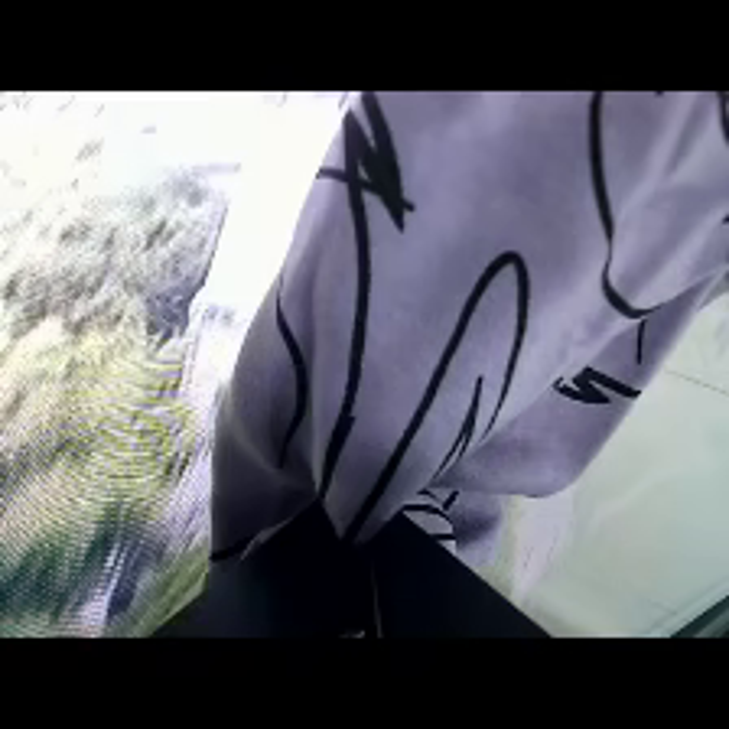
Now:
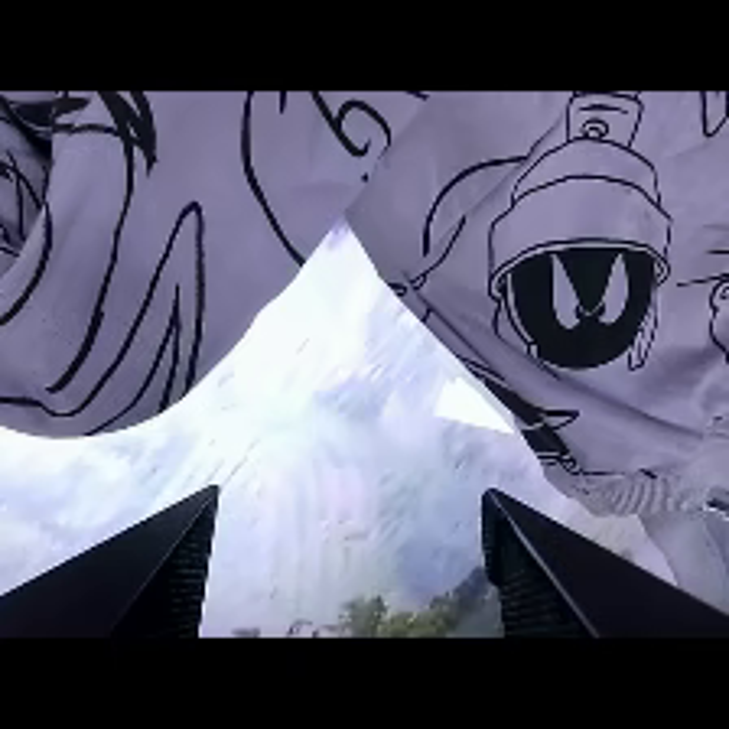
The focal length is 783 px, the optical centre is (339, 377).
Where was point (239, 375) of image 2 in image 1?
out of view
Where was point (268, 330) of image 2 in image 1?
out of view
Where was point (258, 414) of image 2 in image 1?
out of view
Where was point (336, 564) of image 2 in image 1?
out of view
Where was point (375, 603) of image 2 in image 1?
out of view
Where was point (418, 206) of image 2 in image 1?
out of view
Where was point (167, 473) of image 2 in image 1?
out of view
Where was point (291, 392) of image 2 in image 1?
out of view
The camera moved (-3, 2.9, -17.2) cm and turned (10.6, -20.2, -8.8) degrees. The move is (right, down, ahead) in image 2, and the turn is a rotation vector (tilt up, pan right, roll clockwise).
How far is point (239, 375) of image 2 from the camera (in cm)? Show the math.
Match in image 1: out of view, so can't triangulate
Depth by eye ≈ 29.7 cm
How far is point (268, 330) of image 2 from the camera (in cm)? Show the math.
Match in image 1: out of view, so can't triangulate
Depth by eye ≈ 29.4 cm
